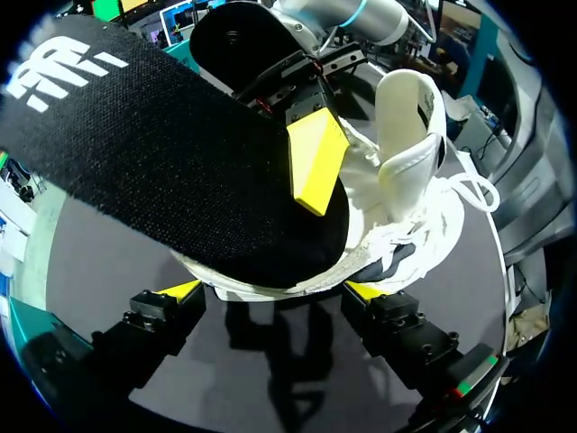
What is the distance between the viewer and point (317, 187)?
7.0 centimetres

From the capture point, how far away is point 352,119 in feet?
0.959

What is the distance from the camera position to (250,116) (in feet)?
0.197

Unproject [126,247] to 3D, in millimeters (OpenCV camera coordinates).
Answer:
(-213, 43, 194)

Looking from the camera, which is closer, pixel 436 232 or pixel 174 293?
pixel 174 293

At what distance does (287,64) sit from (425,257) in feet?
0.596

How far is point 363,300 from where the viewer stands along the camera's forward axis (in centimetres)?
8.0

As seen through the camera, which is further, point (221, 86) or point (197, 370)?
point (221, 86)

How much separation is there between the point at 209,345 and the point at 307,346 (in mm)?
95

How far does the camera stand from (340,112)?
0.302m

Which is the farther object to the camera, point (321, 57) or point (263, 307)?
point (263, 307)

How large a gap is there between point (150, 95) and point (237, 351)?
0.640ft

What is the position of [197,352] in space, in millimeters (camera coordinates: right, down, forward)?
(-85, 137, 142)

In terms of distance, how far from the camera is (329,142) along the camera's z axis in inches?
2.77

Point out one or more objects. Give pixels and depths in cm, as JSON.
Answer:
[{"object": "insole", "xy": [163, 162], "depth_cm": 3.9}]

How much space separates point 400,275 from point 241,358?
0.162 metres

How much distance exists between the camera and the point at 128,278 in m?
0.175

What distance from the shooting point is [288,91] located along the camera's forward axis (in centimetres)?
9.7
